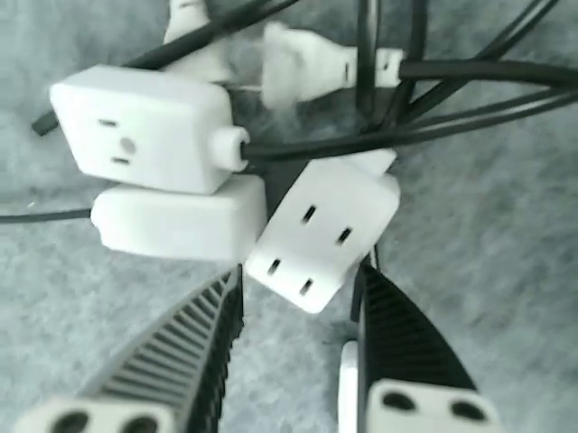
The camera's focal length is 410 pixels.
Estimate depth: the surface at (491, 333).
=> around 14.2 centimeters
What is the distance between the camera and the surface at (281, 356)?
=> around 16.2 centimeters
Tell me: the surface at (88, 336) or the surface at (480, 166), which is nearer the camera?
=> the surface at (480, 166)
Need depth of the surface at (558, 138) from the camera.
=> around 11.9 centimeters
